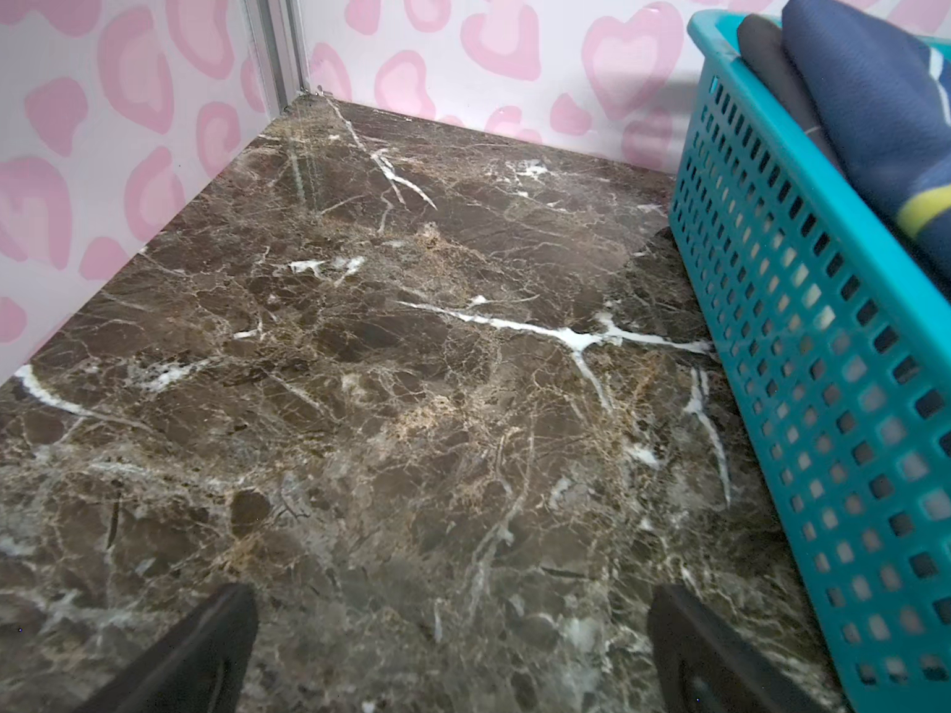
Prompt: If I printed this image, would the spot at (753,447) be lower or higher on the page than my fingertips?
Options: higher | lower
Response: higher

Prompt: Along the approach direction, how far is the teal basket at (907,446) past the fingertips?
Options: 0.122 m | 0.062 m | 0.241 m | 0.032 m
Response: 0.032 m

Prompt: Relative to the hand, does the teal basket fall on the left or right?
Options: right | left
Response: right

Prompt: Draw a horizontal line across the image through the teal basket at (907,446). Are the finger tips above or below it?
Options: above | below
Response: below

